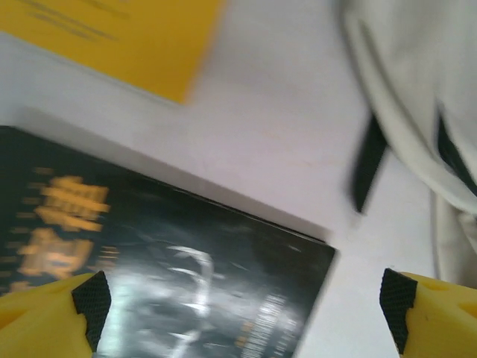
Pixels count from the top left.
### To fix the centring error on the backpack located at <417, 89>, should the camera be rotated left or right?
right

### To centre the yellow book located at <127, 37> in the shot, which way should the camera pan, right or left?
left

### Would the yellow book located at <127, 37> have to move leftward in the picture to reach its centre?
no

